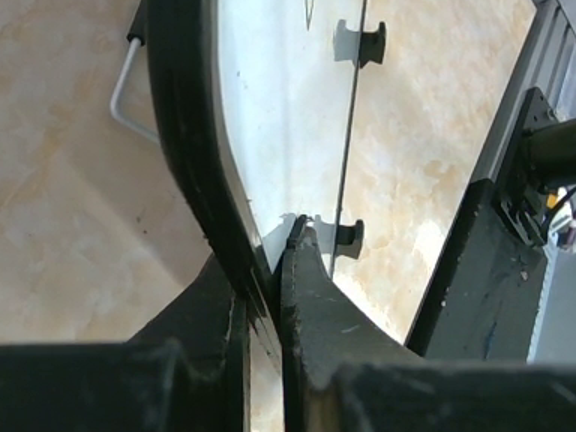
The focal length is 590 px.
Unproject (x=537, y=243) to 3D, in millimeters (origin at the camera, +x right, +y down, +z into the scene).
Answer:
(235, 25, 565)

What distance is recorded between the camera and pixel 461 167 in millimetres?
514

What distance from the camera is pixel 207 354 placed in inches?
2.92

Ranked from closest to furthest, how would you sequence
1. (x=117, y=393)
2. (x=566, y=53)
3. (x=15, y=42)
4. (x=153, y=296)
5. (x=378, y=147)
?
(x=117, y=393)
(x=15, y=42)
(x=153, y=296)
(x=378, y=147)
(x=566, y=53)

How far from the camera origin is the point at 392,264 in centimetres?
41.8

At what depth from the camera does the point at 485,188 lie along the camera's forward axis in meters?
0.53

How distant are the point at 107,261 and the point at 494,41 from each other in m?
0.51

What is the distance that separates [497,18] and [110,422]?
0.69 metres

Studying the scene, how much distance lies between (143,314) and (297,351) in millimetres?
212

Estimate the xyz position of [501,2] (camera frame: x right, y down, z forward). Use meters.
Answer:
(0.243, -0.244, 0.657)

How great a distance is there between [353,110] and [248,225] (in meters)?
0.33

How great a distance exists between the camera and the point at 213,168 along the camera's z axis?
0.07m

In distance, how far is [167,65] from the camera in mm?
66

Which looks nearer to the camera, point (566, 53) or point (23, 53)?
point (23, 53)

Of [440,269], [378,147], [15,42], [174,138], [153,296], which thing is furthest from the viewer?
[440,269]

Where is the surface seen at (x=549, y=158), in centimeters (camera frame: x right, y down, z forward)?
(24.8, -5.5, 56.1)

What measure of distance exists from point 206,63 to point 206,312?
41 mm

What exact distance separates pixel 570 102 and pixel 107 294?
2.195ft

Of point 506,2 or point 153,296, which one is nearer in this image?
point 153,296

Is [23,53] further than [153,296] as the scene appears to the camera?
No

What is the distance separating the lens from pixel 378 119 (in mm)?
439

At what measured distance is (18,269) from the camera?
0.776ft

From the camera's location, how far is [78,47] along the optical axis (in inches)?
10.67
